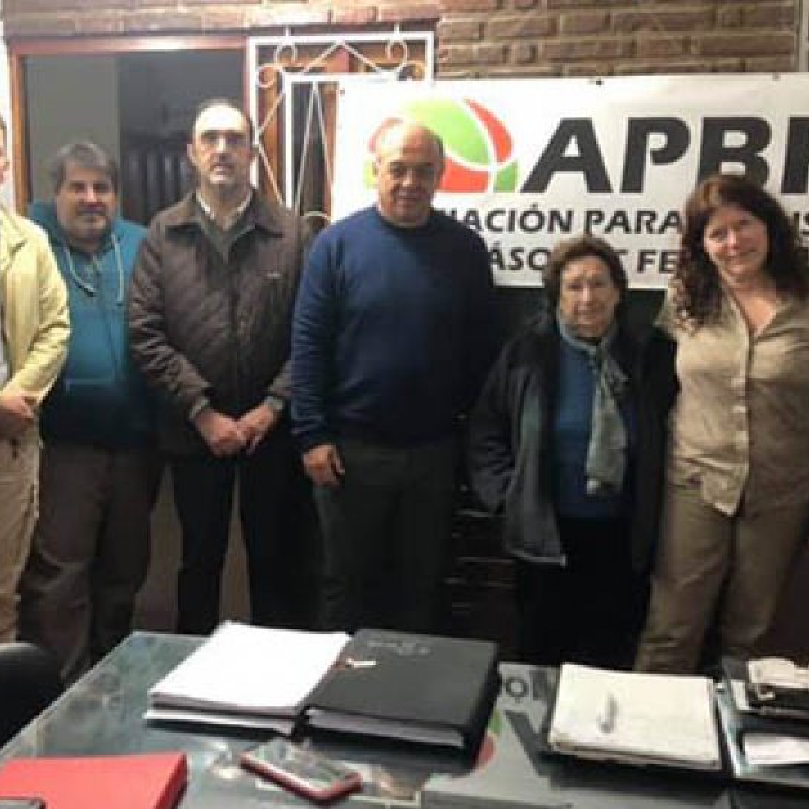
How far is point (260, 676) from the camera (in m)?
1.497
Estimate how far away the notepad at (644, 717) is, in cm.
137.4
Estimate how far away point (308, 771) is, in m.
1.280
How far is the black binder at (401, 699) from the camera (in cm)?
140.9
